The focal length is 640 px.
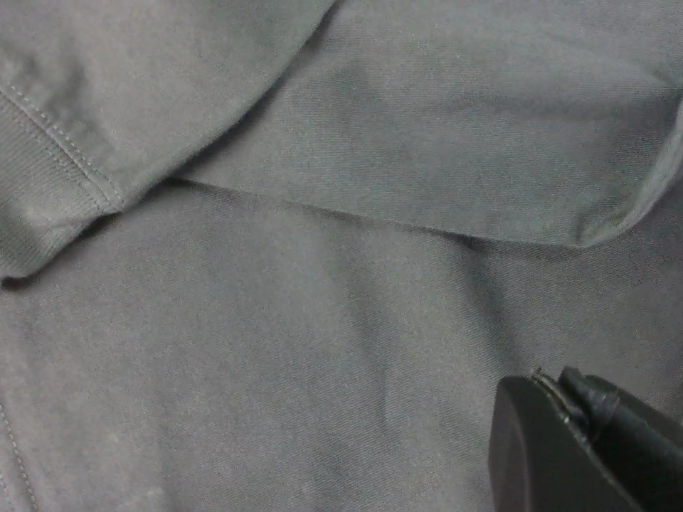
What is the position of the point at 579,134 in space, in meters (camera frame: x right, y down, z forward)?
(0.087, -0.045, 0.241)

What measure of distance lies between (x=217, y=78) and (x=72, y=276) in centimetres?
8.1

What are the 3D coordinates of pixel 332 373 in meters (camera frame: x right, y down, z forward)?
(-0.003, 0.041, 0.222)

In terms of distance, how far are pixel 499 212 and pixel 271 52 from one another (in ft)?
0.32

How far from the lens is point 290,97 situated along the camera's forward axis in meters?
0.22

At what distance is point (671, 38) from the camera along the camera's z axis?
249mm

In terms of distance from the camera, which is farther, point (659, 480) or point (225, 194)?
point (225, 194)

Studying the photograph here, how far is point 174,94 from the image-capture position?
0.21m

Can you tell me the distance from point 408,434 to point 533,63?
0.14 meters

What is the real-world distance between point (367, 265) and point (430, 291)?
0.97 inches

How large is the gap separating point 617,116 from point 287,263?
0.440ft

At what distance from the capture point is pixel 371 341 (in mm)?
226

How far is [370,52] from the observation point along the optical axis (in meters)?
0.22

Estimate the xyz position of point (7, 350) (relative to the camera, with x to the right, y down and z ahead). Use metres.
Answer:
(-0.106, 0.030, 0.200)

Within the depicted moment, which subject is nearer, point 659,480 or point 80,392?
point 659,480

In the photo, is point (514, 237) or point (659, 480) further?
point (514, 237)

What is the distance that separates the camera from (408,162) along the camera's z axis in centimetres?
22.8

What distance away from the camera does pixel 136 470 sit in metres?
0.21

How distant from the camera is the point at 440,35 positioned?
229 millimetres

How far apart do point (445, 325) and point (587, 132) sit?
3.47 inches

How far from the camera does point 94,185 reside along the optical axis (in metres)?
0.21
